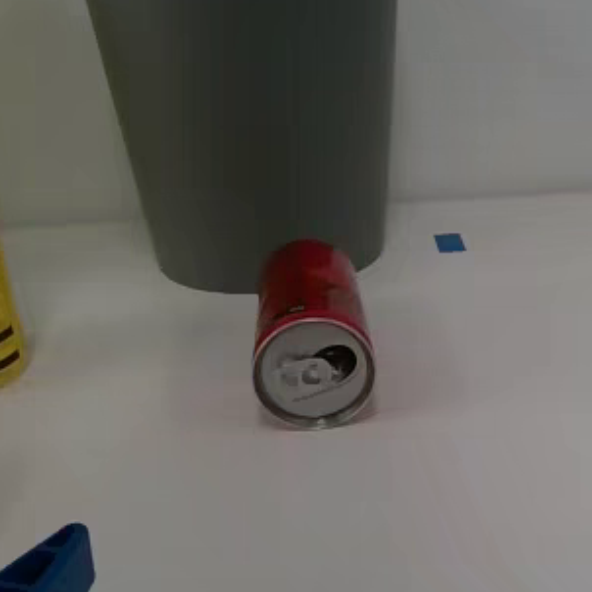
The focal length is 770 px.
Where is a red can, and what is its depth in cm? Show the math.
Location: (316, 334)
Endpoints: (255, 334), (369, 334)
Apparent size = 369 - 255 = 114 px
Physical size ≈ 4.8 cm
Distance from the camera = focal length * physical size / apparent size = 770 * 4.8 / 114 = 32.4 cm
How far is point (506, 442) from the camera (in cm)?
32.3
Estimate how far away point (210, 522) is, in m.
0.282
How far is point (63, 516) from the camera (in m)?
0.287
